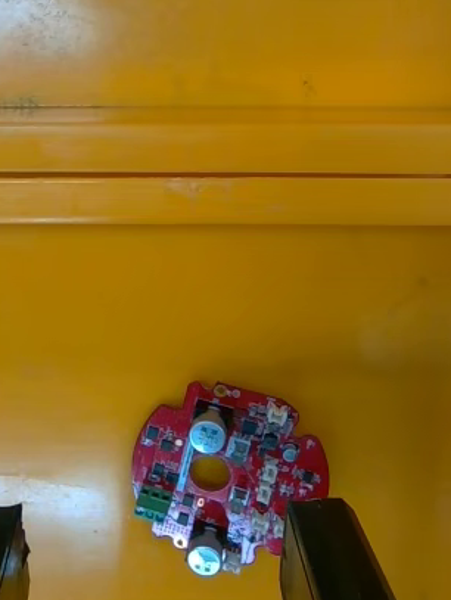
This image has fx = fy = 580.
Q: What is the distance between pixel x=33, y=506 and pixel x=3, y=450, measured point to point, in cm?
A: 3.4 centimetres.
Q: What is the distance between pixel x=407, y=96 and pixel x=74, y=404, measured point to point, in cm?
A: 19.9 centimetres.
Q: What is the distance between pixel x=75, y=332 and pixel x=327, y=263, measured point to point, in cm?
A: 11.6 centimetres.
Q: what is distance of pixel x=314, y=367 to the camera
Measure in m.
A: 0.275 metres.
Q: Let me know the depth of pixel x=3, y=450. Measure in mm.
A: 277 millimetres.
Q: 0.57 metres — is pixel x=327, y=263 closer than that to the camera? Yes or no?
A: Yes.
